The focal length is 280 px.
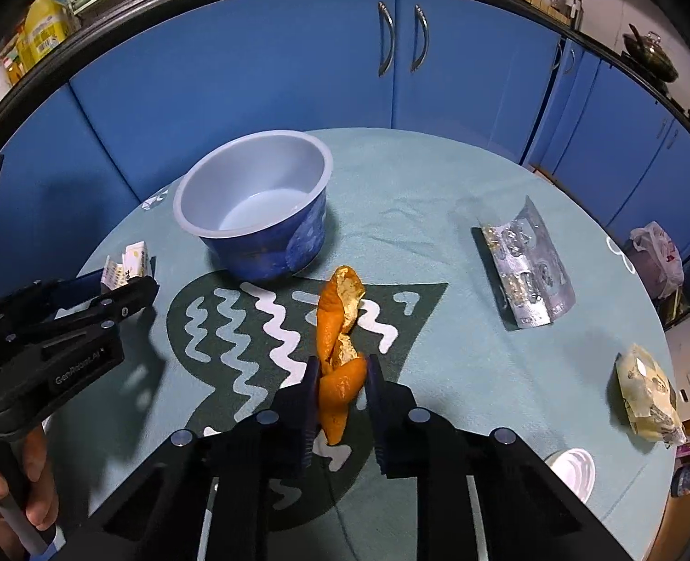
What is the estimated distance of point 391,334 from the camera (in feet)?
0.45

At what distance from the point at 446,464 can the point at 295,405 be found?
51 millimetres

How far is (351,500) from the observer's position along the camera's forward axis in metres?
0.10

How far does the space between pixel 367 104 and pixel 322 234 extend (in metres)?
0.29

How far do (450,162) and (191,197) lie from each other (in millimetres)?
195

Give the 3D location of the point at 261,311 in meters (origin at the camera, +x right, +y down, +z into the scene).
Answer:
(-0.045, 0.016, 0.147)

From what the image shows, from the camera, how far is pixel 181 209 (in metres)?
0.12

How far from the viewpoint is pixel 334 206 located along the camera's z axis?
184mm

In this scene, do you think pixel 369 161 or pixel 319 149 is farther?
pixel 369 161

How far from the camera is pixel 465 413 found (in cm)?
11.4

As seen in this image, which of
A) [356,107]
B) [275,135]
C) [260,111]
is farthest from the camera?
[356,107]

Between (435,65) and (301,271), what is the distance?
0.42 meters

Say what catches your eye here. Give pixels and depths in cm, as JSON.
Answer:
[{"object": "orange peel", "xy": [340, 342], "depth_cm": 12.3}, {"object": "dark wavy mat", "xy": [231, 342], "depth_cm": 13.8}]

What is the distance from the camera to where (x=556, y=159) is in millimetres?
976

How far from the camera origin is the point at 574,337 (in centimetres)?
12.7

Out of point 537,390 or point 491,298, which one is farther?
point 491,298

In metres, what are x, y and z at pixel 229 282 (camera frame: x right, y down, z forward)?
(-0.069, 0.001, 0.157)

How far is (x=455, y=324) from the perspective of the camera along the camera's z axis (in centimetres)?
13.7
